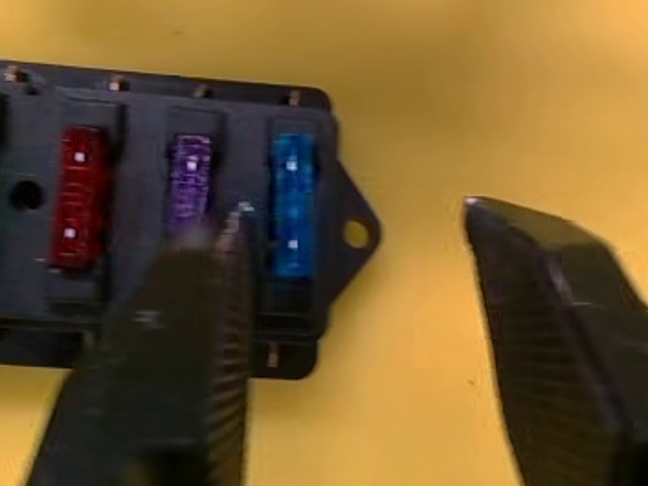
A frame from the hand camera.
<question>Which way, right or left, would the red fuse at pixel column 83, row 195 travel in the picture if someone kicked it straight away from the tiny blue fuse at pixel column 290, row 145?</question>
<answer>Left</answer>
<question>After mirroring the image left-to-right, would the red fuse at pixel column 83, row 195 sit to the right or left of the tiny blue fuse at pixel column 290, row 145?</question>
<answer>Right</answer>
